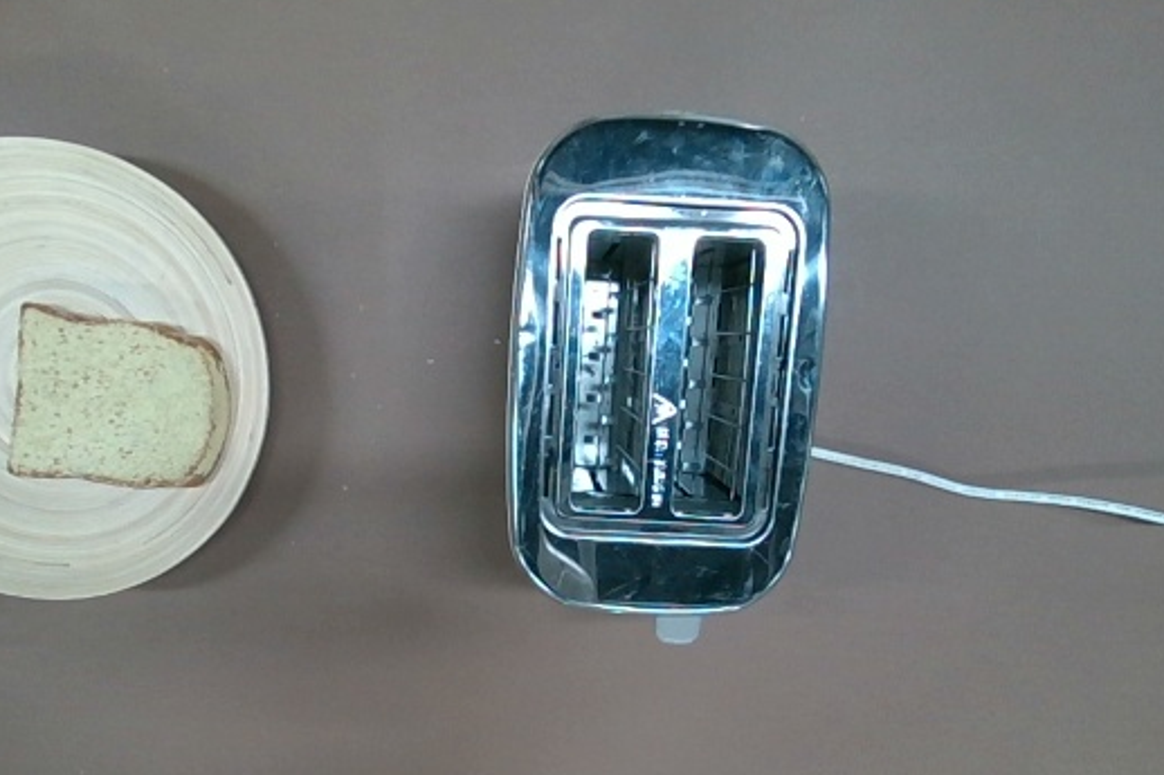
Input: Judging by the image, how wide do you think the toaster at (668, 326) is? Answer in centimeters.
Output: 15.5 cm
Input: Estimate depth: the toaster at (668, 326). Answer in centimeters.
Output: 43.0 cm
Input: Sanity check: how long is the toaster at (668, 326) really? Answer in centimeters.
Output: 24.7 cm
